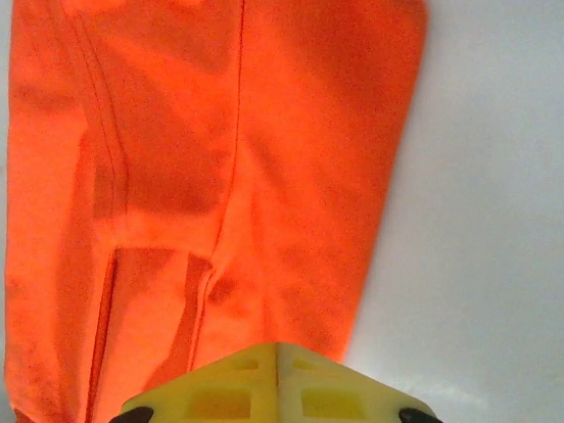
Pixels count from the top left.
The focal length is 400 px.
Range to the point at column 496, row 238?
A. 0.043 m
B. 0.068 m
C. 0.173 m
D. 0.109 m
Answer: C
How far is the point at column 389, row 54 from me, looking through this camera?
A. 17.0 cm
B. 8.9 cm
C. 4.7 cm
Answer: A
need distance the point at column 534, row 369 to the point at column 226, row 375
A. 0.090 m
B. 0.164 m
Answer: B
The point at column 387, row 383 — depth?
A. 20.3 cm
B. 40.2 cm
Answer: A
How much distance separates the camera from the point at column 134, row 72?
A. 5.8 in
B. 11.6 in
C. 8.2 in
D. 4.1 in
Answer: C
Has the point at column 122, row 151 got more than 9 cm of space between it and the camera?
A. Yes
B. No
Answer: A
